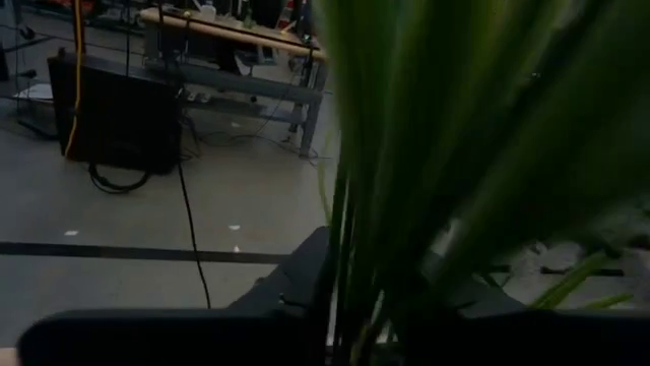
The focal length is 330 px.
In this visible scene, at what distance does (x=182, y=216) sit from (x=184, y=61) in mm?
1160

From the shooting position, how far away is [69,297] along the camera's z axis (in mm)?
1232

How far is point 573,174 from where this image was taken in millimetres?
71

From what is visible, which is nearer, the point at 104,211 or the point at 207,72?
the point at 104,211

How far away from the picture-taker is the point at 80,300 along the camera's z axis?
1.234m

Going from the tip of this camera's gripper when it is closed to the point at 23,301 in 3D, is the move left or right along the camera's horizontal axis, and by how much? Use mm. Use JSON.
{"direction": "left", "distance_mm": 1108}

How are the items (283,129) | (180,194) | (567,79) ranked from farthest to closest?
(283,129) > (180,194) > (567,79)

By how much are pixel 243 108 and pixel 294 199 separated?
94.7 centimetres

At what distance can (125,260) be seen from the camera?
1.448m

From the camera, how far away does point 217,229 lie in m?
1.798

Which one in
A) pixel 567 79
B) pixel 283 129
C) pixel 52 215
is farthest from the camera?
pixel 283 129

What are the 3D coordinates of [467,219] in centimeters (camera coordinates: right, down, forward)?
(3.3, 0.8, 7.6)

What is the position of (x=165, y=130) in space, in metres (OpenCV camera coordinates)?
(-0.966, -0.330, 1.950)

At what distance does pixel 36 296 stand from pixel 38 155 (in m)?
1.156

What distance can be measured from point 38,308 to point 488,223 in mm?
1593

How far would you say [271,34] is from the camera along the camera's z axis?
7.727 feet

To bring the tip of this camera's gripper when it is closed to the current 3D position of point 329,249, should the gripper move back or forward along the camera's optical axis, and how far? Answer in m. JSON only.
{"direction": "back", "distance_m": 0.027}

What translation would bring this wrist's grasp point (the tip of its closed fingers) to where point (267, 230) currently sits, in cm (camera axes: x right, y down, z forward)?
(-35.3, 23.5, 178.7)

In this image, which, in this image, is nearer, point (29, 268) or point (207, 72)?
point (29, 268)

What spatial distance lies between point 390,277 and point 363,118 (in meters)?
0.038

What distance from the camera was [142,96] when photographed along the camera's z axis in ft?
6.006

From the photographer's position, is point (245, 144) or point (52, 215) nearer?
point (52, 215)

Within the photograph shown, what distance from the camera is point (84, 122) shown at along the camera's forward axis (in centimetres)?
185.5

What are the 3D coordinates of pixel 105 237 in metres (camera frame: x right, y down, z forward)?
(-1.046, 0.242, 1.536)

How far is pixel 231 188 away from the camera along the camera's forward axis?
2.162 m

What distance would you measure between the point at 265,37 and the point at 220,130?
996 millimetres

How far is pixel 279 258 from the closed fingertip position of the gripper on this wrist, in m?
1.672
